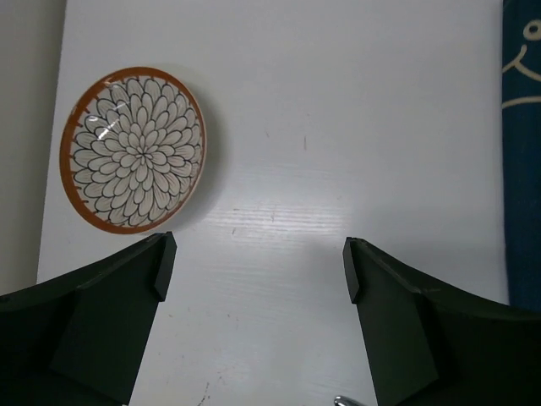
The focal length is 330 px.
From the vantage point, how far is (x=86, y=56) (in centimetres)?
47.2

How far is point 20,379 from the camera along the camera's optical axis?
67 mm

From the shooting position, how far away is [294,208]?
14.91 inches

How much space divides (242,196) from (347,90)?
17.1cm

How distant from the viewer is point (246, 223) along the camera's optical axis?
39.3 cm

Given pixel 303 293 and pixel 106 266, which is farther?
pixel 303 293

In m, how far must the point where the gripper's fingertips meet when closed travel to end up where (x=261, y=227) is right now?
0.238

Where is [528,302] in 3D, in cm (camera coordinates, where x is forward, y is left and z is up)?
(31.3, -24.6, -9.2)

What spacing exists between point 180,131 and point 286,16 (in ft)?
0.625

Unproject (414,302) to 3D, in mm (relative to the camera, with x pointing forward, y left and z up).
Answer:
(82, -36, -24)

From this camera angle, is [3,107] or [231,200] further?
[3,107]

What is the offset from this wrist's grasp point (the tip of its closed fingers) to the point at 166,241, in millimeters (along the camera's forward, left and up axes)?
(3, 41, 0)

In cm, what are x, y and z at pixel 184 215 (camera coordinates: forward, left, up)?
(41.4, 10.7, -1.1)

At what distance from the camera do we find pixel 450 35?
35.0 centimetres

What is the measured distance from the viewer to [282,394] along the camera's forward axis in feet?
1.210

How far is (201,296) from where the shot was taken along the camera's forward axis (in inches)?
15.78

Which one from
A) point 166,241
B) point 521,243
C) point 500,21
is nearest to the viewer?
point 166,241

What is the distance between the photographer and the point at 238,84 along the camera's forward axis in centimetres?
40.9

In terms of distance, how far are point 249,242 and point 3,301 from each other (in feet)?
1.035

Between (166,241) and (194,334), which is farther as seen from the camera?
(194,334)

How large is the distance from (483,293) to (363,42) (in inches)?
11.60

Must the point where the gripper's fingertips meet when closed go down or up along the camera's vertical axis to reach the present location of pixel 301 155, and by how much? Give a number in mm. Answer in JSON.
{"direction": "up", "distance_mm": 75}

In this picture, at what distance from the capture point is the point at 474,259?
0.327 m

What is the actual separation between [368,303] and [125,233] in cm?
34.2

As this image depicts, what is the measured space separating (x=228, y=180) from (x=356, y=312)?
0.208 metres

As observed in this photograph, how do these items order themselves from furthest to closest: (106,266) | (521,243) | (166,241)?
(521,243)
(166,241)
(106,266)

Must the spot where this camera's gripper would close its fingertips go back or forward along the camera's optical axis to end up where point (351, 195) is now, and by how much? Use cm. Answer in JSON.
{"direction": "forward", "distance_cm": 21.4}
